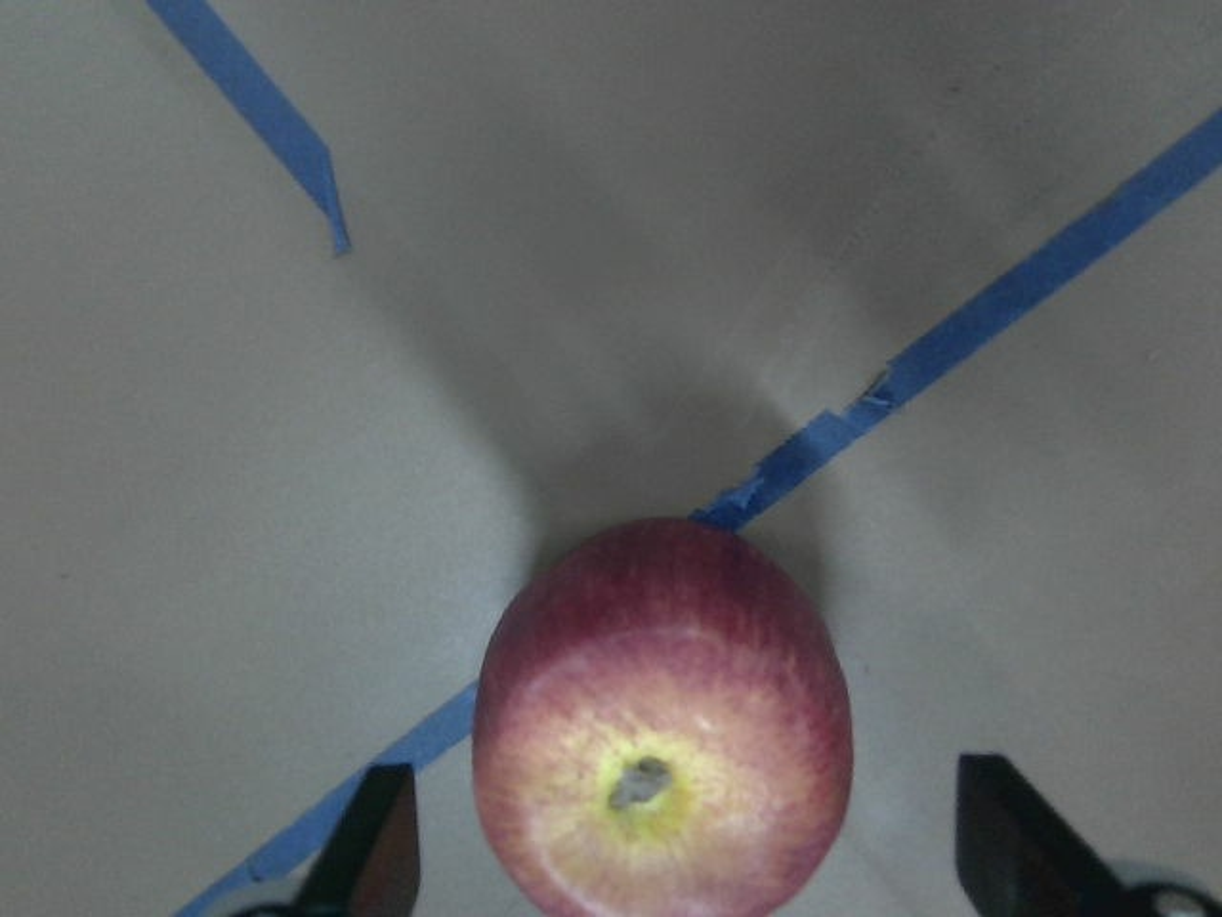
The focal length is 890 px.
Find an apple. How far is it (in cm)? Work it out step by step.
Location: (663, 734)
Edge pixels: (476, 718), (848, 718)
Size in the image = 848 - 476 = 372 px
Real size: about 6.8 cm
Distance = focal length * real size / size in the image = 890 * 6.8 / 372 = 16.3 cm
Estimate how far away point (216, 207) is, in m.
0.194
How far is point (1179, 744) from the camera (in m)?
0.211
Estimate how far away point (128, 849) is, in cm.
23.4
